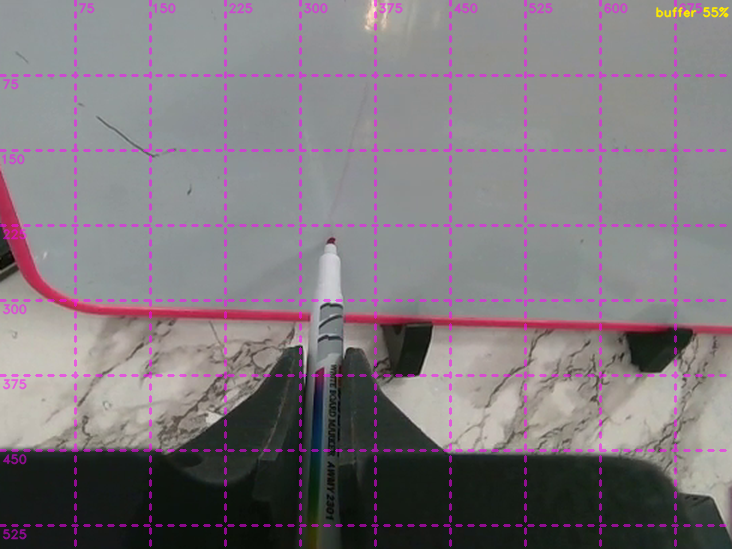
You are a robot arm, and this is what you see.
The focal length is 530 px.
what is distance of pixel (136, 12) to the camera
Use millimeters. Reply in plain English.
130 millimetres from the camera.
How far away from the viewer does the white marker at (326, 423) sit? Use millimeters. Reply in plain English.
Looks like 109 millimetres.
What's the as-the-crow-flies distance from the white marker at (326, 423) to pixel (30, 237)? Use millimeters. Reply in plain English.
roughly 134 millimetres
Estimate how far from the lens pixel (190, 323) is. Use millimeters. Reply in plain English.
It's 239 millimetres away.
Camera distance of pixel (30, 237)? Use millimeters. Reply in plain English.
176 millimetres from the camera.
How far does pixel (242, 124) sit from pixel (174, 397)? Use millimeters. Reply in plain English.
Somewhere around 130 millimetres.
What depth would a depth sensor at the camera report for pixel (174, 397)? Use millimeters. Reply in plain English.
It's 227 millimetres away.
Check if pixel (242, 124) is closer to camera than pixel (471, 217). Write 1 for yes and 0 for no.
1
